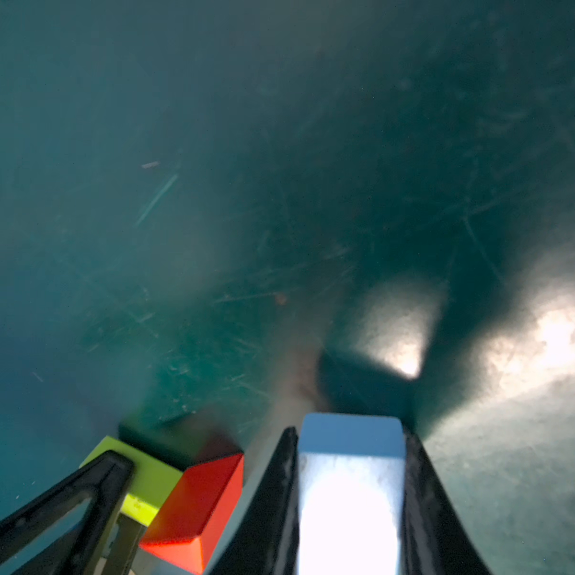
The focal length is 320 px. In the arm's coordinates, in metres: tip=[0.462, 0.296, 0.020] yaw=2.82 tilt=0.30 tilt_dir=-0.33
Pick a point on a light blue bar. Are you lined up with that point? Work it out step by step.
Light blue bar: at (351, 492)
Spot straight below the gripper: (350, 467)
Gap right in the image ≈ 0.003 m
Gap up in the image ≈ 0.009 m (as if seen from straight overhead; perspective puts the point's pixel below the landing spot)
Image right, in the arm's axes = (cos(yaw), sin(yaw)) = (cos(2.82), sin(2.82)) = (-0.949, 0.316)
Image up, in the arm's axes = (-sin(yaw), cos(yaw)) = (-0.316, -0.949)
Move = gap right × image right + gap up × image up = 0.003 × (-0.949, 0.316) + 0.009 × (-0.316, -0.949) = (-0.006, -0.008) m
Goal = tip + move = (0.462, 0.296) + (-0.006, -0.008) = (0.456, 0.288) m
Length of the move = √((-0.006)² + (-0.008)²) = 0.010 m
Lined up (within 0.02 m)? 0.010 < 0.02, so yes
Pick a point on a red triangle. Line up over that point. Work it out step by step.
Red triangle: at (196, 508)
Spot straight below the gripper: (350, 467)
Gap right in the image ≈ -0.051 m
Gap up in the image ≈ -0.028 m
Image right, in the arm's axes = (cos(yaw), sin(yaw)) = (cos(2.82), sin(2.82)) = (-0.949, 0.316)
Image up, in the arm's axes = (-sin(yaw), cos(yaw)) = (-0.316, -0.949)
Move = gap right × image right + gap up × image up = -0.051 × (-0.949, 0.316) + (-0.028) × (-0.316, -0.949) = (0.057, 0.010) m
Goal = tip + move = (0.462, 0.296) + (0.057, 0.010) = (0.519, 0.306) m
Length of the move = √(0.057² + 0.010²) = 0.058 m
Lined up already (within 0.02 m)? 0.058 ≥ 0.02, so no
